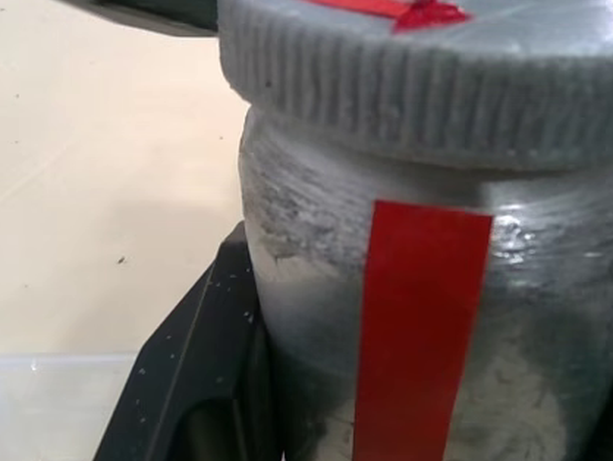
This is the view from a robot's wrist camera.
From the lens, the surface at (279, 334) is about 7 centimetres away.
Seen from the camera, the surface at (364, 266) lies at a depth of 6 centimetres.
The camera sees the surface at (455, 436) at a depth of 6 centimetres.
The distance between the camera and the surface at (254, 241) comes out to 6 centimetres.
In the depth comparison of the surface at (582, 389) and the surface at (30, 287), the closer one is the surface at (582, 389).
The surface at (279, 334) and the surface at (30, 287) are 28 centimetres apart.
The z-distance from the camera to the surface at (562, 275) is 5 centimetres.
